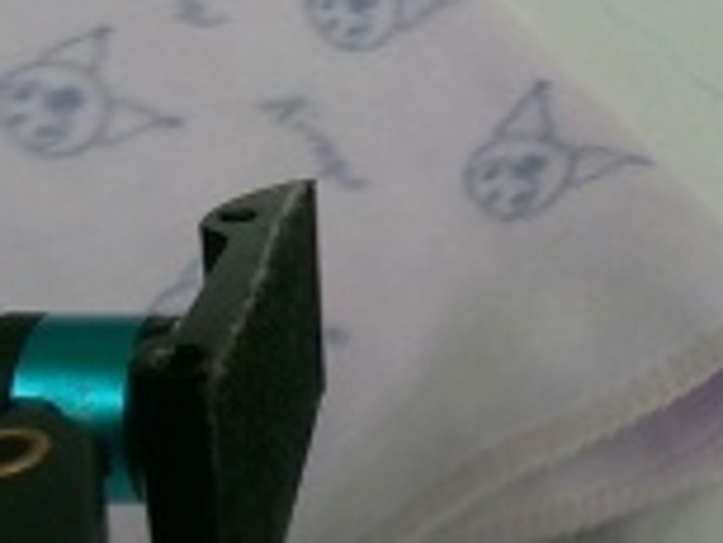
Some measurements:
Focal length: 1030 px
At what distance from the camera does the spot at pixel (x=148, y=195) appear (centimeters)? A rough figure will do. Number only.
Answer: 18
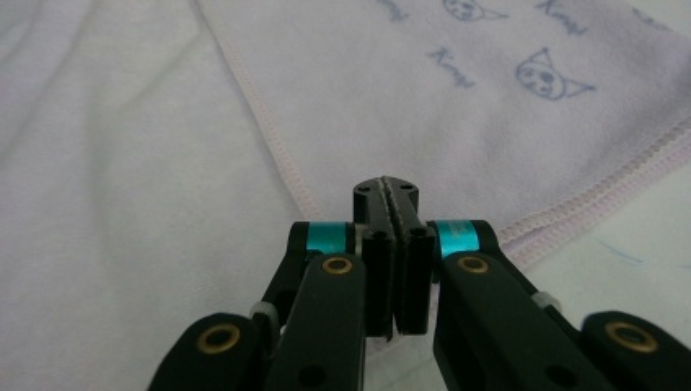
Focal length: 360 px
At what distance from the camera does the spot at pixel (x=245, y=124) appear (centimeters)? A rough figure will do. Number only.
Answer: 16
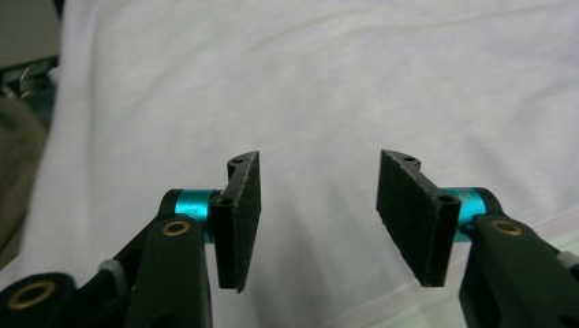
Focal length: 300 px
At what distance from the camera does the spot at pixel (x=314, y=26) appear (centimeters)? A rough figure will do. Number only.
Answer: 22
